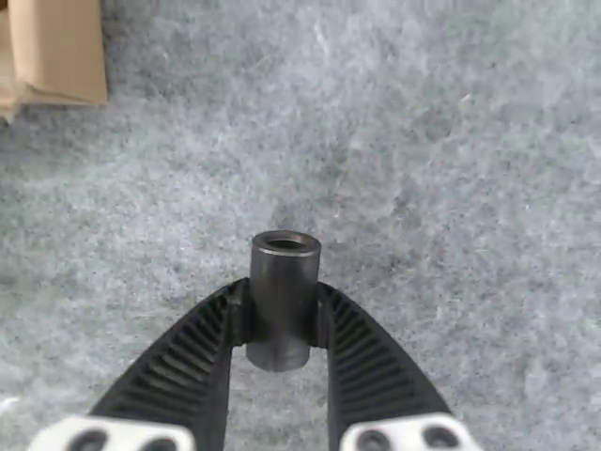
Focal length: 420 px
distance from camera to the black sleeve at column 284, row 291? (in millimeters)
The depth is 111 millimeters.
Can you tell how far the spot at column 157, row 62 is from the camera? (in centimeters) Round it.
The camera is 13 centimeters from the spot at column 157, row 62.
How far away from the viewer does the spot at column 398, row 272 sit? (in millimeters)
About 141 millimeters.
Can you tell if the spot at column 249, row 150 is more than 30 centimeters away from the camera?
Nope.
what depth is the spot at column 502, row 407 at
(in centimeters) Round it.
15 centimeters.
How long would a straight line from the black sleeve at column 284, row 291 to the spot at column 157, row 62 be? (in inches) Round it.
About 3 inches, straight-line.
